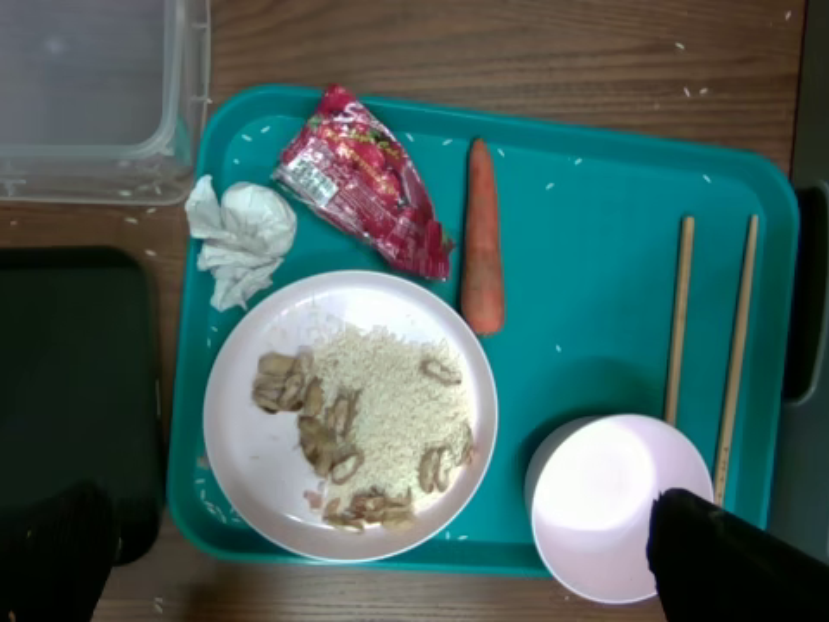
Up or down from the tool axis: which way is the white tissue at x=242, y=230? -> down
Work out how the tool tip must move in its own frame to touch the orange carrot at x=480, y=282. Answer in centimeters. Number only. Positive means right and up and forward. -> [6.1, -6.7, 25.9]
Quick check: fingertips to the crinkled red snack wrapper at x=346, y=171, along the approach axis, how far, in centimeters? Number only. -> 28.5
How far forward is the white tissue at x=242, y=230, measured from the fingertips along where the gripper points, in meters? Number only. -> 0.248
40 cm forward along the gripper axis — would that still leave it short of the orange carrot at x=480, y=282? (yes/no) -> no
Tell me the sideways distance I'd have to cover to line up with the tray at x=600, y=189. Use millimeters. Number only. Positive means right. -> 150
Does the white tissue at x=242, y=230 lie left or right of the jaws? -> left
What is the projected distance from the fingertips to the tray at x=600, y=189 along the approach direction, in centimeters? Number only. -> 31.8
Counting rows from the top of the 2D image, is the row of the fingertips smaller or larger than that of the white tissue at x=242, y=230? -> larger
